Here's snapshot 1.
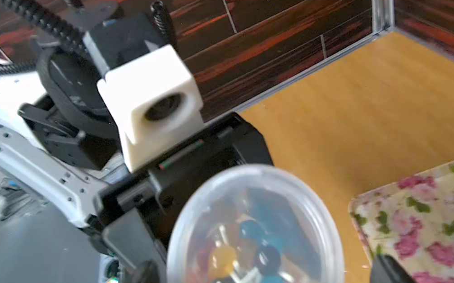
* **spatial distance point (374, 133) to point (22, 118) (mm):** 561
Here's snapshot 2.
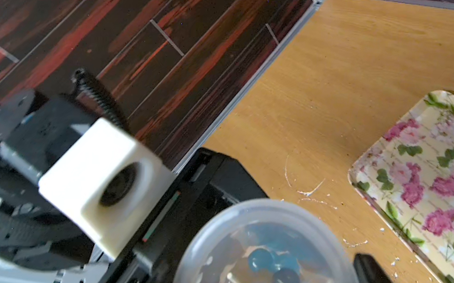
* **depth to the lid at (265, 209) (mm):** 98
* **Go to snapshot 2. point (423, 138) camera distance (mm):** 452
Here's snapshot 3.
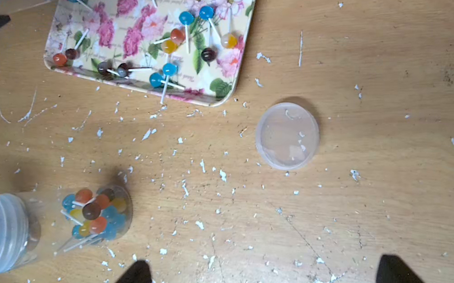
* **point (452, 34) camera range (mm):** 207
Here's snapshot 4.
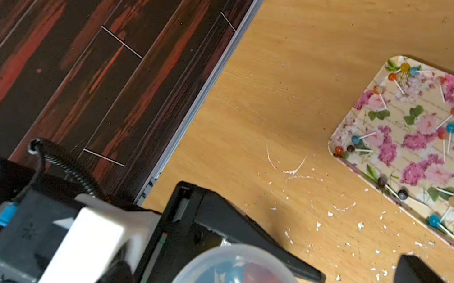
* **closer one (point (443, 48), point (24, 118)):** point (443, 48)
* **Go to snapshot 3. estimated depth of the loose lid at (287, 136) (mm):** 264
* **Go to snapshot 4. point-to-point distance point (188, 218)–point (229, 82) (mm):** 584
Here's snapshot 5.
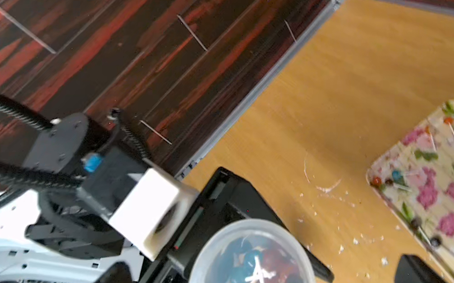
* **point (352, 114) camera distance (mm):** 609
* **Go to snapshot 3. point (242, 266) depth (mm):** 282
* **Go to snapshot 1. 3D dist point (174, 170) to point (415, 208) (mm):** 435
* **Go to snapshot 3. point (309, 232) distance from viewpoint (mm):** 254
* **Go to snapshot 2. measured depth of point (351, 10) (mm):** 699
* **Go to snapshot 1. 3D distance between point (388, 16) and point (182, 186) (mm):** 842
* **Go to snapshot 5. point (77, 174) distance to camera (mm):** 219
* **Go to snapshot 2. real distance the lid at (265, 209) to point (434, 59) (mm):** 571
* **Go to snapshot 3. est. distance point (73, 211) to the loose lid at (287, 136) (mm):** 207
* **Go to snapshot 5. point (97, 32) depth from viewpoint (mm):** 620
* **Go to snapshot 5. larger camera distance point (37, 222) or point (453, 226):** point (453, 226)
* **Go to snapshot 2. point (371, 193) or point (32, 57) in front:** point (371, 193)
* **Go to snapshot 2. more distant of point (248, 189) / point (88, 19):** point (88, 19)
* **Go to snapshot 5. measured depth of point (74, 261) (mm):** 472
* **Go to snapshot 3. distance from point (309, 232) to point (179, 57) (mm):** 209
